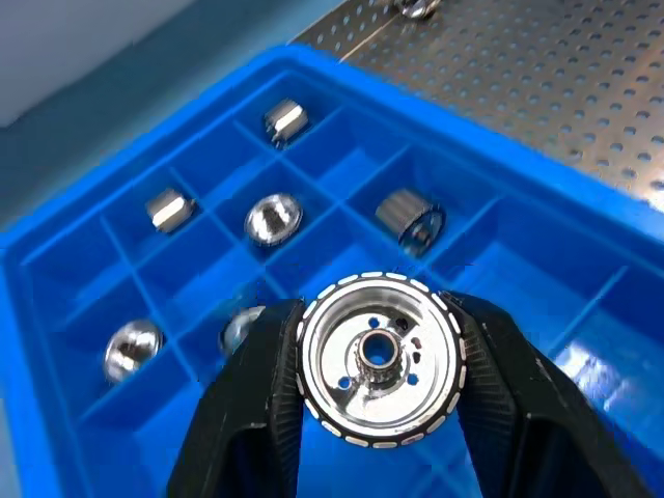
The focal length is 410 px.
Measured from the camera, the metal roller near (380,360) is 9 centimetres away.
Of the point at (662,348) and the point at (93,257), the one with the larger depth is the point at (93,257).
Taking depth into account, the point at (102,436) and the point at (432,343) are 17 centimetres apart.
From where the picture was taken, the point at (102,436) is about 18 centimetres away.
